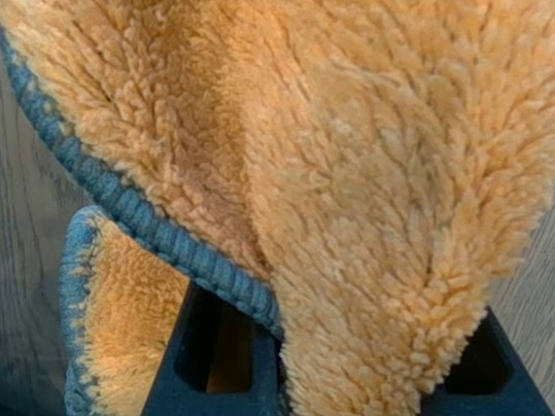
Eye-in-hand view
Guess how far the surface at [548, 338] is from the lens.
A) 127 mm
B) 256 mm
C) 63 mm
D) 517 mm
D
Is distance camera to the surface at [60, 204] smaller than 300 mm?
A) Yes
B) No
B
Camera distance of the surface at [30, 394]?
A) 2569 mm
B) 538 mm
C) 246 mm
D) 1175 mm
B
